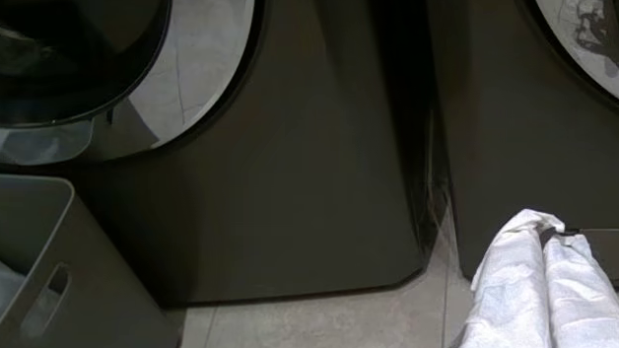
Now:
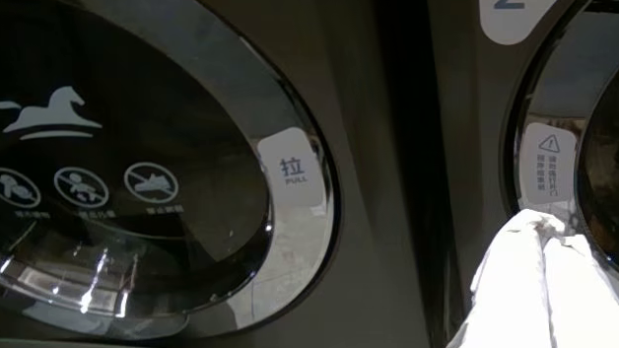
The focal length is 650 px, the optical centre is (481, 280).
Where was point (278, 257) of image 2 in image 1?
[187, 31]
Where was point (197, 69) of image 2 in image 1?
out of view
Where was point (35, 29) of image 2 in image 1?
out of view
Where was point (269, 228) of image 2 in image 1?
out of view
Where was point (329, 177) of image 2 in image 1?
out of view
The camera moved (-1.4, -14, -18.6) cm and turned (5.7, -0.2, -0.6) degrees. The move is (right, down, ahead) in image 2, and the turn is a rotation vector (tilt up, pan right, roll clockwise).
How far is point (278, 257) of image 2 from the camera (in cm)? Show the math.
In image 1: (187, 31)
Lens distortion: small
Corrected for the turn = (187, 31) rotated by (-5.7, 0.2, 0.6) degrees = (201, 100)
Shift in y = 100 − 257 = -157 px
Pixels from centre = 100 − 280 = -180 px
Depth = (focal length × move down − pixels from centre × move ahead) ÷ shift = (650 × (-14) − (-180) × (-18.6)) ÷ (-157) = (-9100 − 3348) ÷ (-157) = -12448 ÷ (-157) = 79.3 cm
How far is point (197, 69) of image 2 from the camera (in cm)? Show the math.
In image 1: out of view, so can't triangulate
Estimated depth ≈ 59.7 cm
